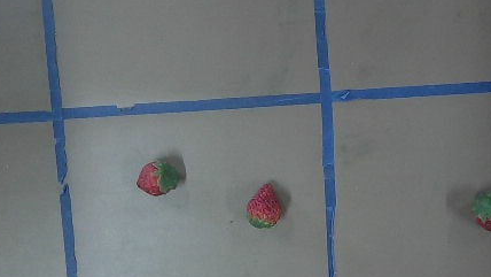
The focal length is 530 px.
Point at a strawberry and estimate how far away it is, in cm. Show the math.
Location: (263, 208)
Edge pixels: (250, 223), (277, 196)
Apparent span = sqrt((277 - 250)**2 + (223 - 196)**2) = 38 px
Real span ~ 3.4 cm
Distance from the camera = focal length * real span / apparent span = 530 * 3.4 / 38 = 47.4 cm
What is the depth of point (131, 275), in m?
0.499
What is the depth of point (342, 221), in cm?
49.6
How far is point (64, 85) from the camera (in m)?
0.481
